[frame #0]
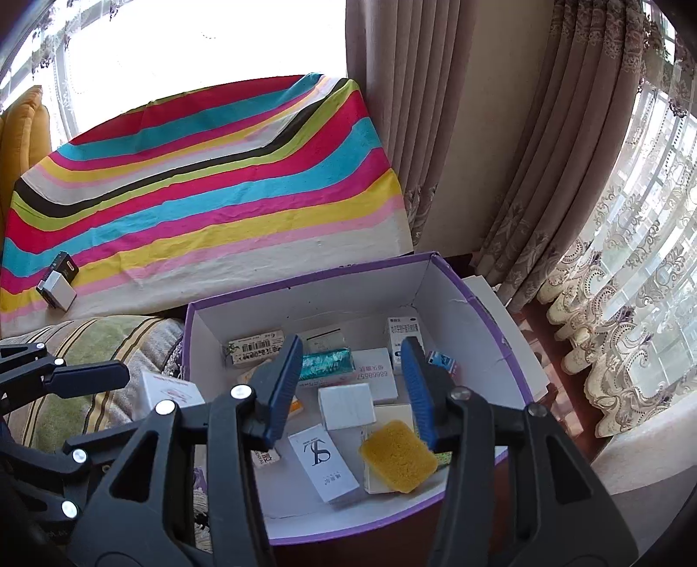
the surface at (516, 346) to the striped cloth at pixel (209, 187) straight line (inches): 23
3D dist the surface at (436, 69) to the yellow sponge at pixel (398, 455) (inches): 26
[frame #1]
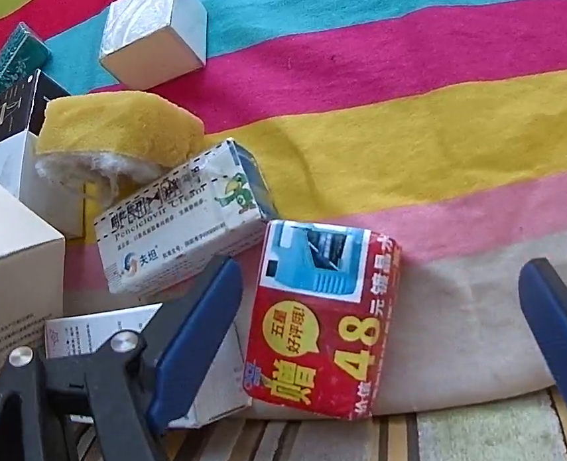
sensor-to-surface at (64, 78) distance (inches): 9
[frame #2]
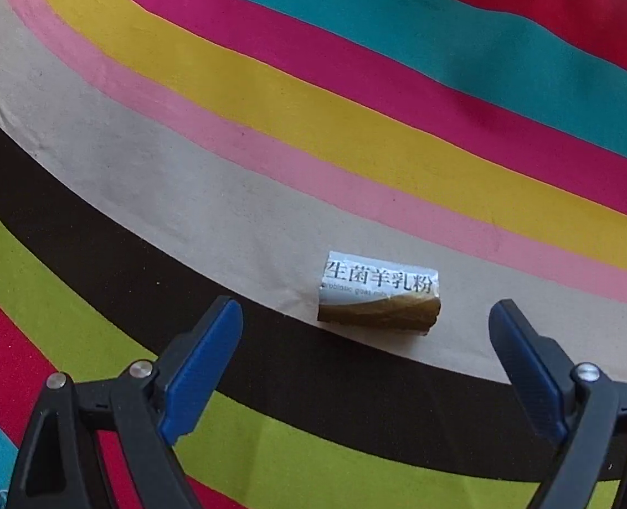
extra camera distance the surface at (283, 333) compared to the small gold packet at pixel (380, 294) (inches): 1
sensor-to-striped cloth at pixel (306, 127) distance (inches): 7
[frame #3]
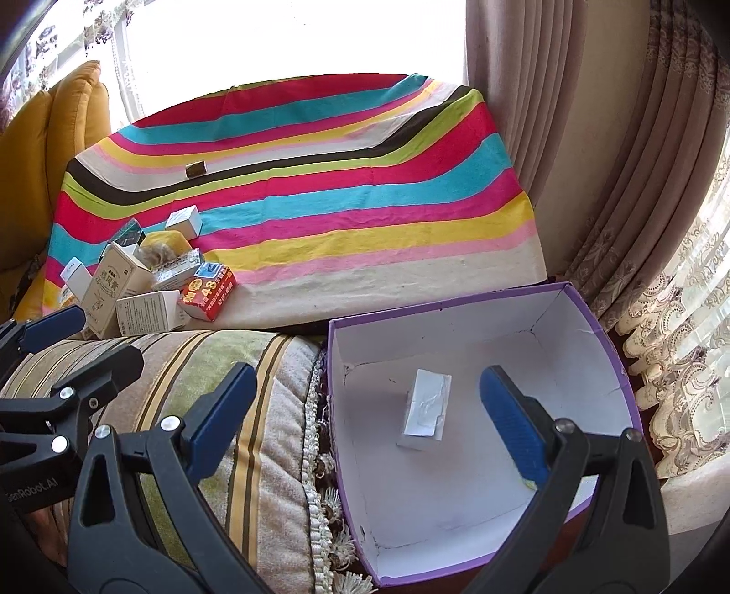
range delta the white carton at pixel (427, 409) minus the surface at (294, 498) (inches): 4
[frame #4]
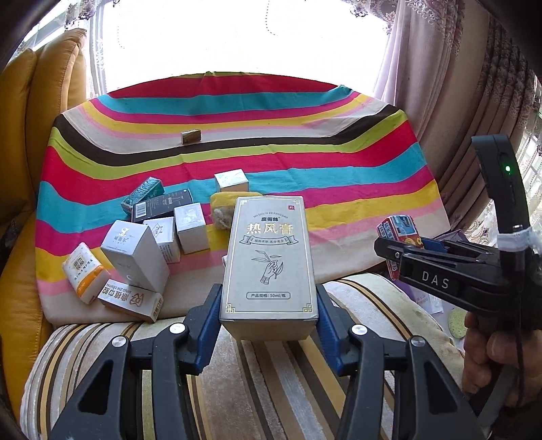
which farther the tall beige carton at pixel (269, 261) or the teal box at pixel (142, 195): teal box
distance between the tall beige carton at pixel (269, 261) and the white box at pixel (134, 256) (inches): 5
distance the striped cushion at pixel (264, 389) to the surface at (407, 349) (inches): 3
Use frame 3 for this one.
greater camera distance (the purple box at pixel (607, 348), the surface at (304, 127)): surface at (304, 127)
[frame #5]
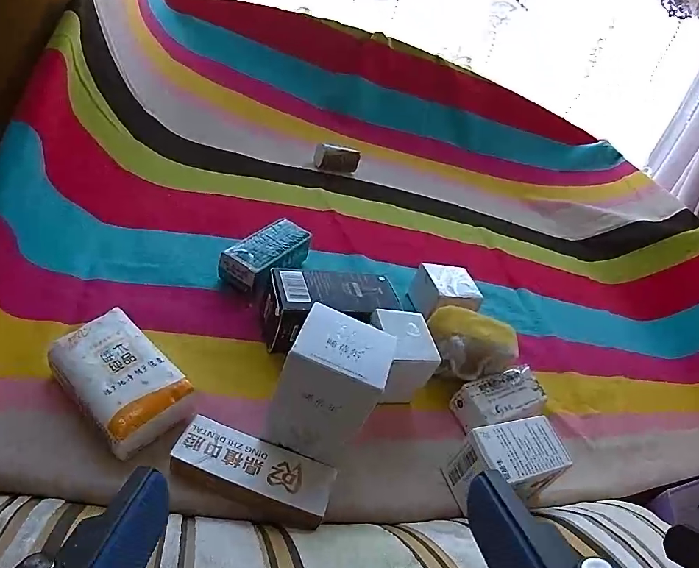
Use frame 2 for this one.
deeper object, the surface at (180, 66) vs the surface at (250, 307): surface at (180, 66)
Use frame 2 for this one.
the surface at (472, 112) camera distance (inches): 7
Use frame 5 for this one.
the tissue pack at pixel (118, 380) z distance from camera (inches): 8
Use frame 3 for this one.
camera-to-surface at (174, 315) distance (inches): 9
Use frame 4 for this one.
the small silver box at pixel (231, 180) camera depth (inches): 11
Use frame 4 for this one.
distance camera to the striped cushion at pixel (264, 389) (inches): 4
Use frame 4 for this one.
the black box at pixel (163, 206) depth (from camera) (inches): 9
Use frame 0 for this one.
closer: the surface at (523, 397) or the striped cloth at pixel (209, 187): surface at (523, 397)
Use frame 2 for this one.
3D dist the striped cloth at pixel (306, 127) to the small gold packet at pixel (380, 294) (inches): 4
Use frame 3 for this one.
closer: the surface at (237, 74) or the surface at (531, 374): surface at (531, 374)
